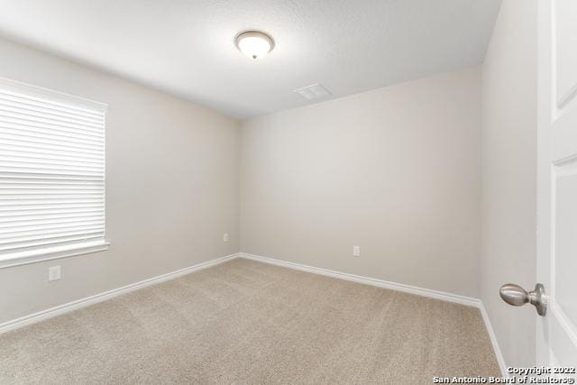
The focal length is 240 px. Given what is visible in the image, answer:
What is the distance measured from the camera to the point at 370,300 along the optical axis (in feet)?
8.39

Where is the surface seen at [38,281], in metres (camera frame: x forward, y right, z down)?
(2.14, -2.26, 0.81)

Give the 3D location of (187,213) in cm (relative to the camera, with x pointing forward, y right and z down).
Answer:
(340, -144, 30)

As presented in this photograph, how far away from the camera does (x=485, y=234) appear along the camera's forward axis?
7.11 ft

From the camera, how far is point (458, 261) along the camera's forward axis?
2494 mm

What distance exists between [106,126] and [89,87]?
1.32 ft

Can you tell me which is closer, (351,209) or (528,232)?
(528,232)

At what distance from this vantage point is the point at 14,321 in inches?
79.0

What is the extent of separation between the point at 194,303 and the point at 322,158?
2386 mm

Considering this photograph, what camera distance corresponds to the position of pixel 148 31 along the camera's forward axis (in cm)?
190

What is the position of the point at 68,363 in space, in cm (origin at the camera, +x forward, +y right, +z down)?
(162, -150, 117)

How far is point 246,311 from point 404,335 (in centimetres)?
141

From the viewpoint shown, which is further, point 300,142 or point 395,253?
point 300,142

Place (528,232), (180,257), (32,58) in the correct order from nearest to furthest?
1. (528,232)
2. (32,58)
3. (180,257)

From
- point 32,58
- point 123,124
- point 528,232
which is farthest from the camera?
point 123,124

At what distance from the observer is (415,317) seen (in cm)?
220

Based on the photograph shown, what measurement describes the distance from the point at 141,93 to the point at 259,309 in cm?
284

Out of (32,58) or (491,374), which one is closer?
(491,374)

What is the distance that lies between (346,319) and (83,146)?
3113 millimetres

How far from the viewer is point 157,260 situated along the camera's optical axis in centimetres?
304

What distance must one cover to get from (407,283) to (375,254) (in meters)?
0.46

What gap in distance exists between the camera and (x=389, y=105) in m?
2.86

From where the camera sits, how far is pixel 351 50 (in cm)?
216
